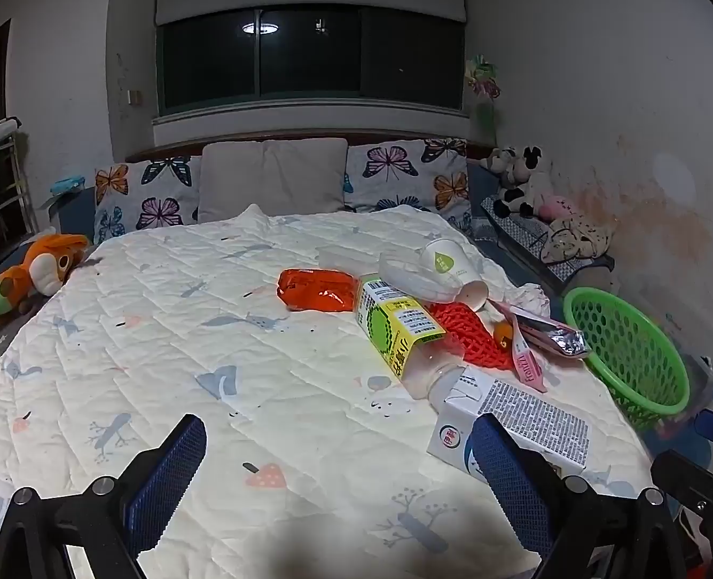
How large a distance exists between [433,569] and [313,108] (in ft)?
7.029

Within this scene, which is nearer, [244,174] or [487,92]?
[244,174]

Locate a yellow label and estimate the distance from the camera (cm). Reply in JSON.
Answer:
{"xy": [398, 322], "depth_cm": 28.3}

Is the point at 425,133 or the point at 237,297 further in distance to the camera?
the point at 425,133

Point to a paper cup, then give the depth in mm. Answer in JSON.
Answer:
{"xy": [454, 269], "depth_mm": 374}

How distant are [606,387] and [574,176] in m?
1.239

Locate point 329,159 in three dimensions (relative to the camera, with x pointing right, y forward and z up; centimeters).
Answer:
(-9.8, 121.9, 51.1)

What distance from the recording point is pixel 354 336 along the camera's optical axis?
34.5 centimetres

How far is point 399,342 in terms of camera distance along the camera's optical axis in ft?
0.921

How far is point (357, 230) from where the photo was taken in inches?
24.51

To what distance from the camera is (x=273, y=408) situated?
257 millimetres

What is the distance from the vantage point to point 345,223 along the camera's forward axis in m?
0.648

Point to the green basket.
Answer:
(631, 357)

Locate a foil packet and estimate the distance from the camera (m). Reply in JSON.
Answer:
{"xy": [550, 335], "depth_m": 0.294}

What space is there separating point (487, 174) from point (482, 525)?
1.550 meters

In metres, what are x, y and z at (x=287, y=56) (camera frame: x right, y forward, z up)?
(-0.410, 1.705, 1.528)

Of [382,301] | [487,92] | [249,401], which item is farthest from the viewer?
[487,92]

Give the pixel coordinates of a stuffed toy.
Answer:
(27, 282)

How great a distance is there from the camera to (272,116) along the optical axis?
5.891ft

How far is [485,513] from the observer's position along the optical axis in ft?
0.585

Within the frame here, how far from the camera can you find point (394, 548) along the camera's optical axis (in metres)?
0.160

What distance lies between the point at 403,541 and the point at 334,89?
7.426 feet

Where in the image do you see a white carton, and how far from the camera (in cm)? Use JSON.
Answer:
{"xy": [524, 431], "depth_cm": 16.7}
